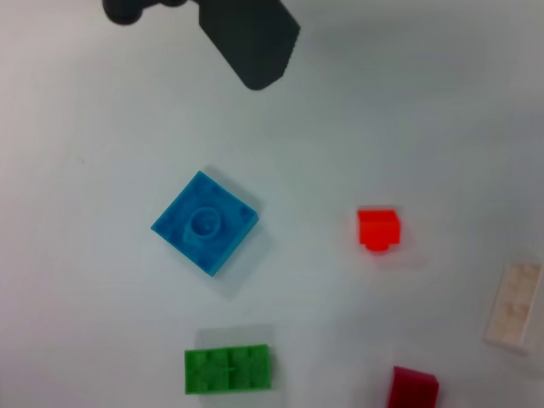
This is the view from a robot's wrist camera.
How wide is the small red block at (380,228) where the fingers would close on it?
1.6 centimeters
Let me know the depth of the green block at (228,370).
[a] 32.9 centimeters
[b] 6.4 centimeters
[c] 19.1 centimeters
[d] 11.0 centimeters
[c]
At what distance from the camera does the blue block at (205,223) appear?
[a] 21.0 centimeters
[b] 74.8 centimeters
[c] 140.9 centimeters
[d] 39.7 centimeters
[a]
